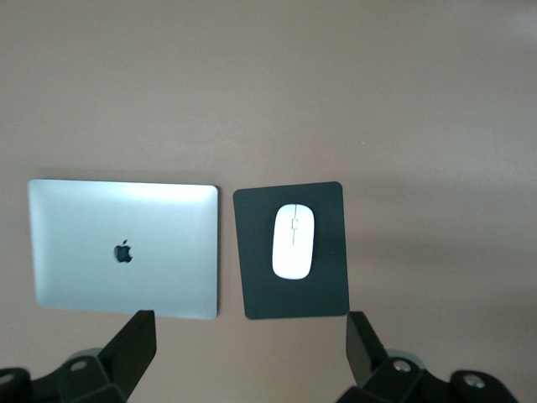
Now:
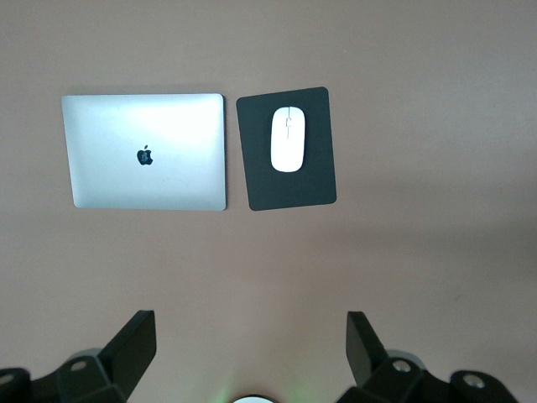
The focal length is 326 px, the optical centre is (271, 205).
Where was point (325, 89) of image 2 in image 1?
[339, 184]
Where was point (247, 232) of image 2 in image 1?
[242, 345]
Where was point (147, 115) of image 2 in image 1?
[127, 206]
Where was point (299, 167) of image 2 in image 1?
[305, 274]
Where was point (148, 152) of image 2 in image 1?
[126, 248]
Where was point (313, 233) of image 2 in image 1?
[320, 350]
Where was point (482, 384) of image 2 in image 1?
on the gripper
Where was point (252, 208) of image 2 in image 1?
[248, 317]
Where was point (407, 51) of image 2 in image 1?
[437, 145]
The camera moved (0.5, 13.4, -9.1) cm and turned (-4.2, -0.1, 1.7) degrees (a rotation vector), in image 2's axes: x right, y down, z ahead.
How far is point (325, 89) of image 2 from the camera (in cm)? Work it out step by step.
Same point in image 1: (339, 184)
Lens distortion: small
Without the rotation = (339, 184) rotated by (4.2, 0.1, -1.7) degrees = (339, 158)
Parallax in y = 158 - 89 = 69 px
Pixels from centre = 158 - 205 = -47 px
Depth = (focal length * move down - pixels from centre * move ahead) / parallax = (326 * 13.4 - (-47) * (-9.1)) / 69 = (4368.4 - 427.7) / 69 = 3940.7 / 69 = 57.1 cm
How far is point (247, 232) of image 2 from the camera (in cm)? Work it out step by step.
Same point in image 1: (242, 345)
Lens distortion: small
Without the rotation = (242, 345) rotated by (4.2, 0.1, -1.7) degrees = (247, 318)
Parallax in y = 318 - 232 = 86 px
Pixels from centre = 318 - 205 = 113 px
Depth = (focal length * move down - pixels from centre * move ahead) / parallax = (326 * 13.4 - 113 * (-9.1)) / 86 = (4368.4 - (-1028.3)) / 86 = 5396.7 / 86 = 62.8 cm
